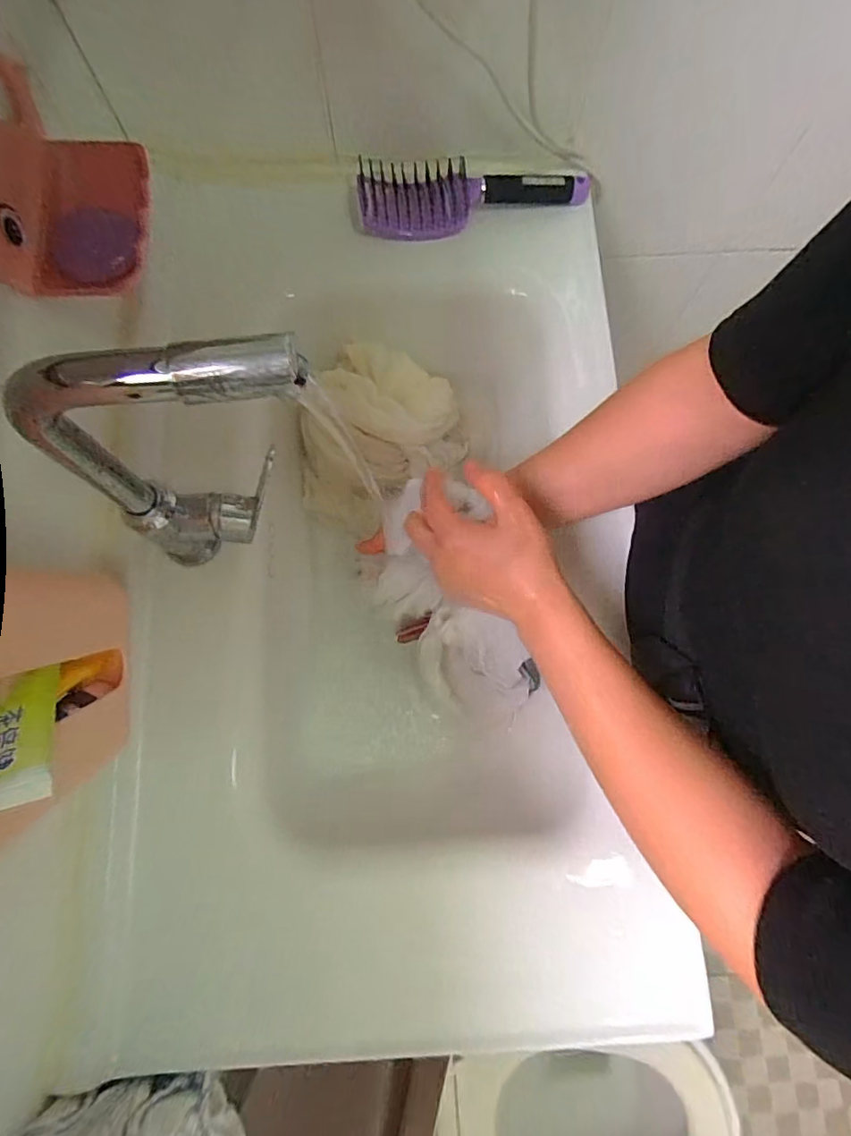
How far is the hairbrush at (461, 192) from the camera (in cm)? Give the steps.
Edges: (352, 192), (591, 192)
Actual span across the view ~ 25.1 cm
Span in pixels = 591 - 352 = 239 px
Focal length ~ 520 px
Depth = focal length * actual span / span in pixels = 520 * 25.1 / 239 = 54.6 cm
